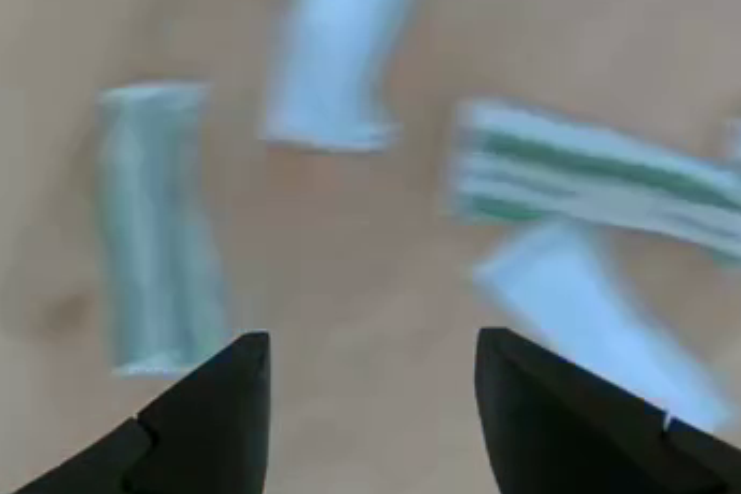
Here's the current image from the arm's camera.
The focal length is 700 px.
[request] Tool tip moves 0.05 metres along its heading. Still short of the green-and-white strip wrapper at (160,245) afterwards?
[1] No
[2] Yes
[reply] 2
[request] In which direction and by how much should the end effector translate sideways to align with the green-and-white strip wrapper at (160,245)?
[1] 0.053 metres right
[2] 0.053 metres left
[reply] 2
